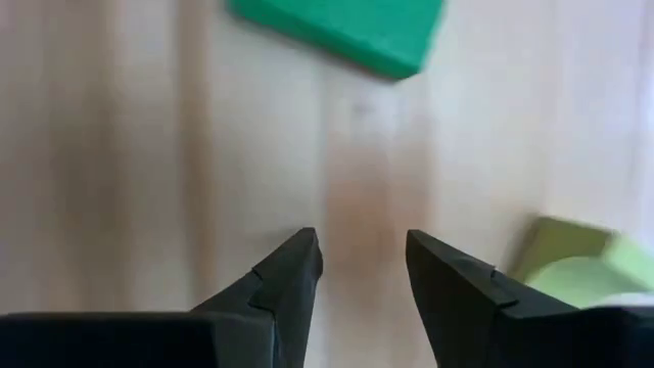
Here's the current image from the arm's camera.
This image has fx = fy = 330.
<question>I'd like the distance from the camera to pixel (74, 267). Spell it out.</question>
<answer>ten centimetres</answer>
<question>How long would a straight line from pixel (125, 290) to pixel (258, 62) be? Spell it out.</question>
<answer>eight centimetres</answer>
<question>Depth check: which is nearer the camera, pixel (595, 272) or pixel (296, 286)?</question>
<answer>pixel (296, 286)</answer>
